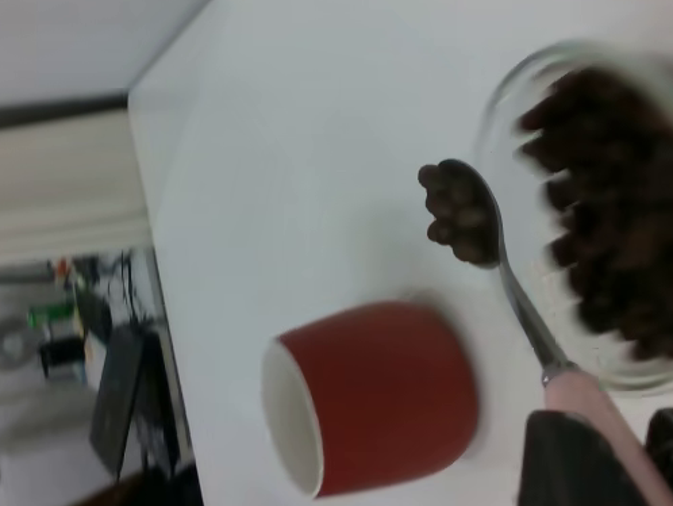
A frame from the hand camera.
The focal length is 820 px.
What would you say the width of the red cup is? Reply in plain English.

Around 10.7 cm across.

